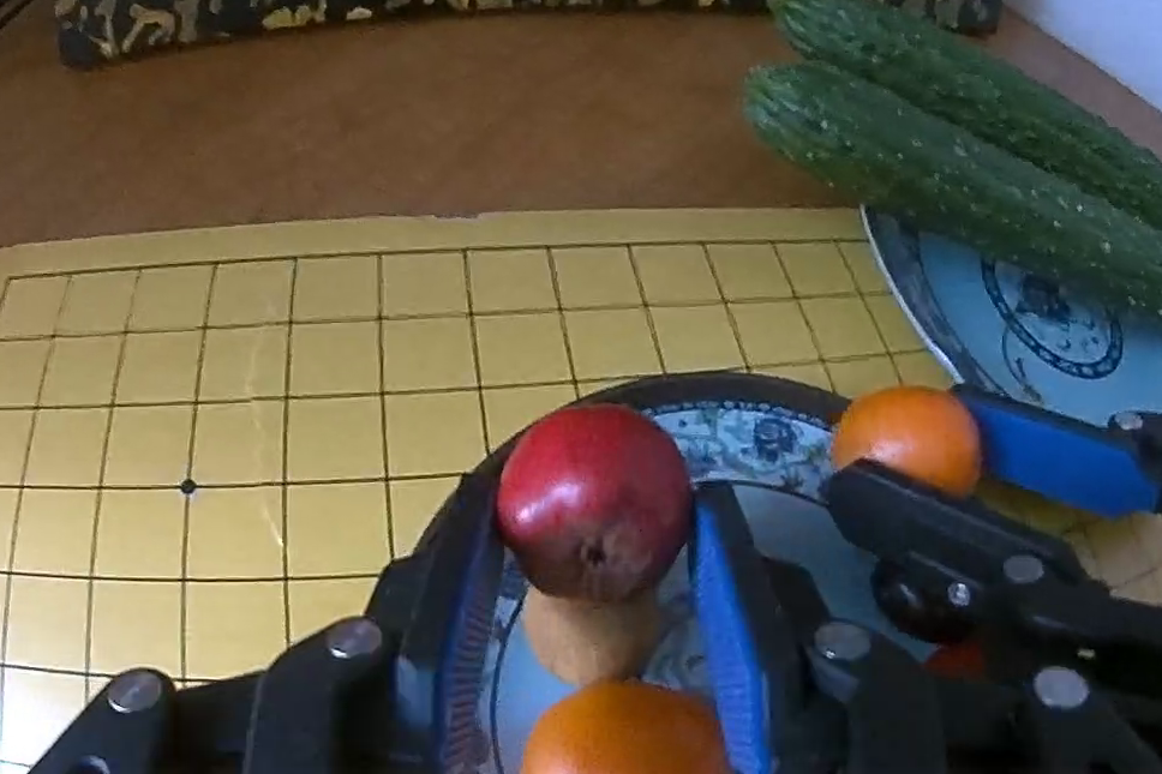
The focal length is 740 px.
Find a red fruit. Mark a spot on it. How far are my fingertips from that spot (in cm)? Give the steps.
Where the fingertips would meet: at (586, 502), depth ≈ 13.1 cm
Red fruit: at (596, 496), depth ≈ 10.5 cm
Ahead = object depth - fingertip depth = 10.5 - 13.1 = -2.6 cm
Right of the fingertips ≈ 0.1 cm
Down from the fingertips ≈ -0.8 cm
Straight-line distance = √(ahead² + right² + down²) = √((-2.6)² + 0.1² + (-0.8)²) = 2.7 cm
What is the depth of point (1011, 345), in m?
0.21
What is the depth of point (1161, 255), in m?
0.19
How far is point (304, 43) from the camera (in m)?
0.26
